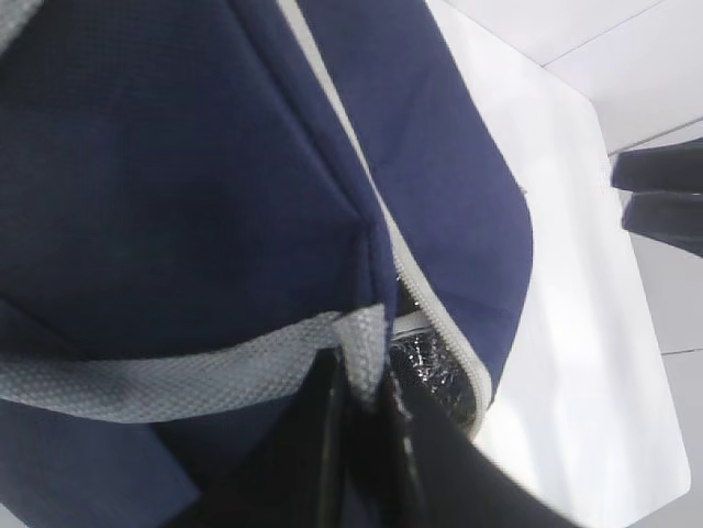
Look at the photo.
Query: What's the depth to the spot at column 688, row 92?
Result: Roughly 33.1 inches.
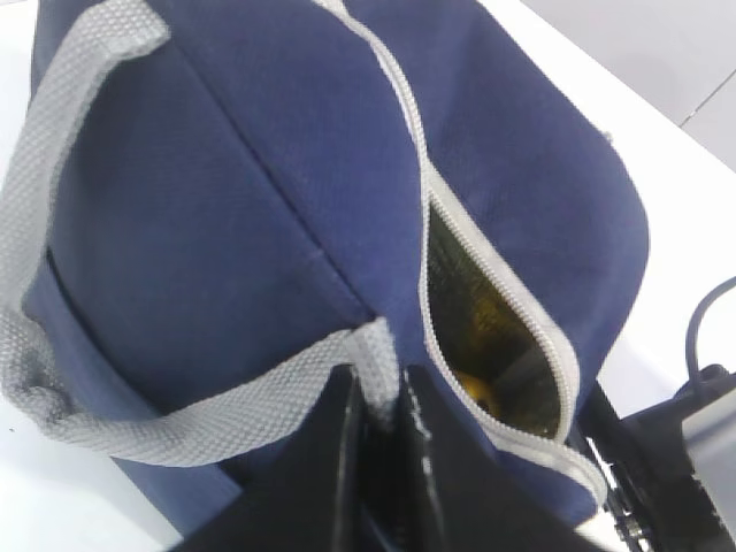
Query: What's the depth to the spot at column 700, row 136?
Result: Roughly 30.1 inches.
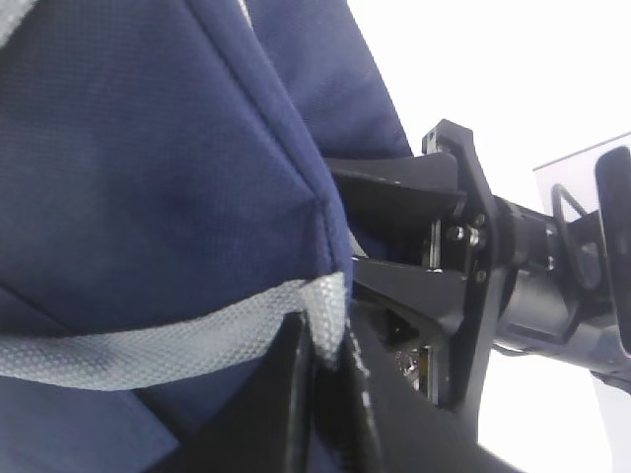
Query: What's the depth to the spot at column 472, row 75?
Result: Roughly 30.9 inches.
